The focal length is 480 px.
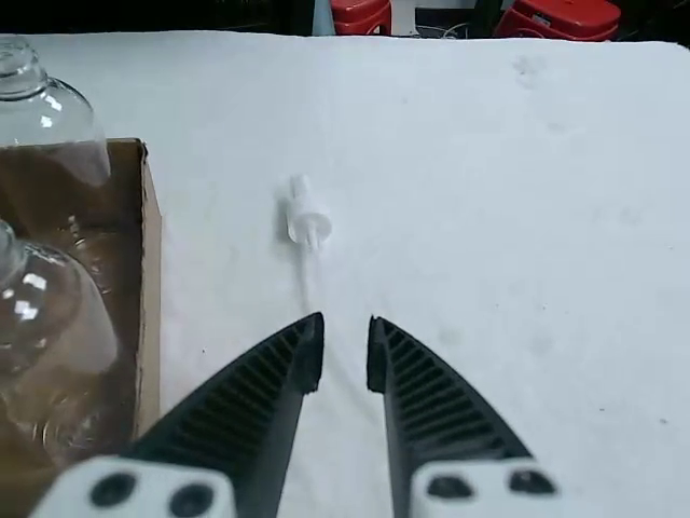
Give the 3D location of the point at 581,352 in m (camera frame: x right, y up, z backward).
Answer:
(0.120, -0.049, -0.257)

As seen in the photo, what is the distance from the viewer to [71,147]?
19.1 centimetres

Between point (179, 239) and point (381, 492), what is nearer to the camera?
point (381, 492)

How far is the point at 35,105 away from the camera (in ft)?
0.570

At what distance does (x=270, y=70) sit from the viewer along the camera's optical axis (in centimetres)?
39.5

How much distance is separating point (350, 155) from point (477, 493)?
285mm

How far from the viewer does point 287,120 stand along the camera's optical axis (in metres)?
0.356

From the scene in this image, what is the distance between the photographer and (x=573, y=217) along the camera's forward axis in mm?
321

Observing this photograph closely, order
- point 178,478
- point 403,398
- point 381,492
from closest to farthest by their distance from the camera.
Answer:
1. point 178,478
2. point 403,398
3. point 381,492

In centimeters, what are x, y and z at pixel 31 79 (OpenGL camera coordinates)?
(-11.2, 6.3, -16.9)

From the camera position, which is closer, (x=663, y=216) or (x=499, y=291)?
(x=499, y=291)

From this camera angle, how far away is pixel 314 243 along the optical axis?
0.281 meters

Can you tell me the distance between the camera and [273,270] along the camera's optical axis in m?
0.268

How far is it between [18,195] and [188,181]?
3.60 inches

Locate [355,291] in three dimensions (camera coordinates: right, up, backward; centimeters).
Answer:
(0.1, -1.8, -26.6)

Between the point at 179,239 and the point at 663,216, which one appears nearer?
the point at 179,239

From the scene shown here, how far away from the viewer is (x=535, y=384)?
9.51 inches

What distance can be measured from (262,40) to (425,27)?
75.35 inches

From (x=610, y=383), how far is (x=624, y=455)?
1.42 inches

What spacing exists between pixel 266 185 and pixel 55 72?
202 mm

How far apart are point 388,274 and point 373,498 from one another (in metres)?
0.117

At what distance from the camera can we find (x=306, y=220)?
286mm

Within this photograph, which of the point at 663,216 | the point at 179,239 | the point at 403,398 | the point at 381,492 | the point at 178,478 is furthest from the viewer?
the point at 663,216
